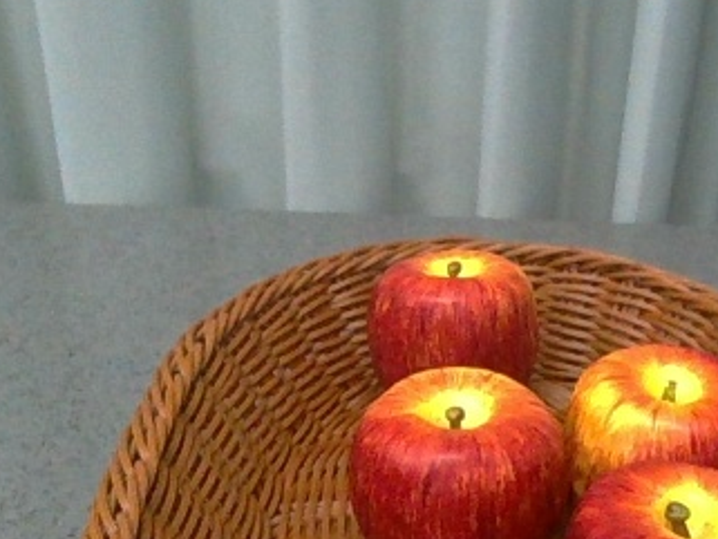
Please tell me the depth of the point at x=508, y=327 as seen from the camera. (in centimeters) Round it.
Estimated at 34 centimeters.
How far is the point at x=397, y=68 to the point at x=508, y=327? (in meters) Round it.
Straight line: 0.35 meters.
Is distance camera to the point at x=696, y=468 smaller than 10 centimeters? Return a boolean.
False
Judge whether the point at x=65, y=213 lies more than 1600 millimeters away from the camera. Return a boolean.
False
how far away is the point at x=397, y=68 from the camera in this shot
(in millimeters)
It's 655 millimeters away.
